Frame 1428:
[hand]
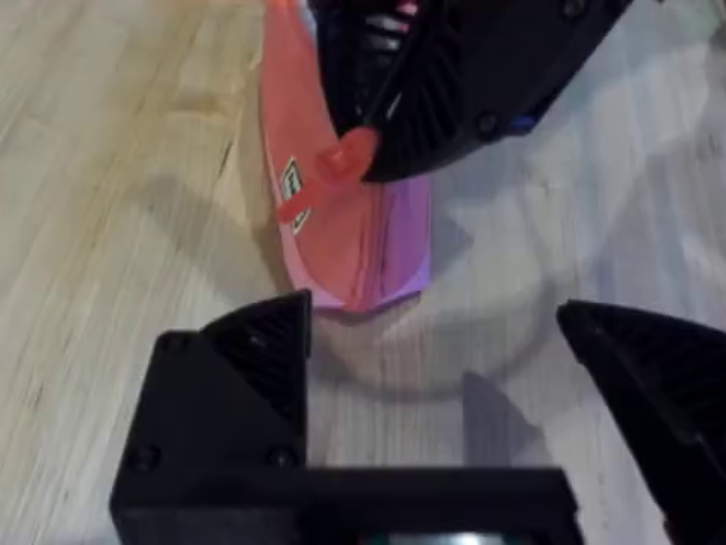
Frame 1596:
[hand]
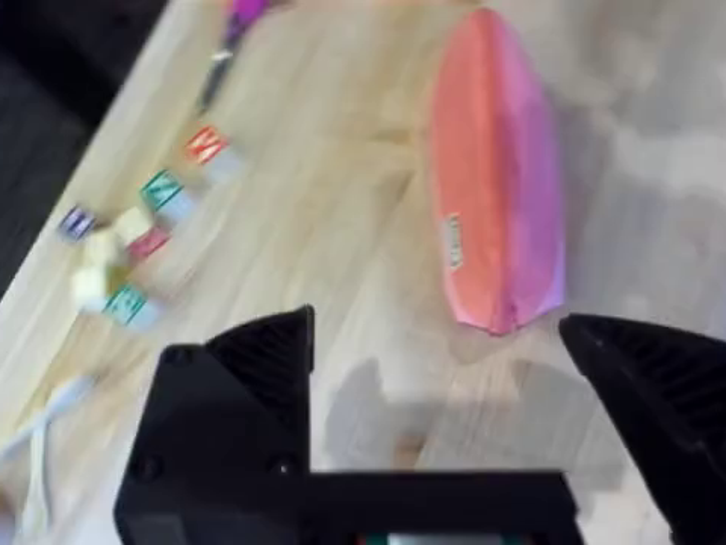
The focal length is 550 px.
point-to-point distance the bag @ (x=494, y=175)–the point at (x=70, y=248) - 0.389 m
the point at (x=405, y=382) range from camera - 0.407 m
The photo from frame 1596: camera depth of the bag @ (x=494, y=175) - 0.343 m
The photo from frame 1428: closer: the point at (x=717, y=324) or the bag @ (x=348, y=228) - the bag @ (x=348, y=228)
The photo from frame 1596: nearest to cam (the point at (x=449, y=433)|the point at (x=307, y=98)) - the point at (x=449, y=433)
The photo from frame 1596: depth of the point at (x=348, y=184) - 0.465 m
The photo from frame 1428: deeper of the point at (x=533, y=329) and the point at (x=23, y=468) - the point at (x=533, y=329)
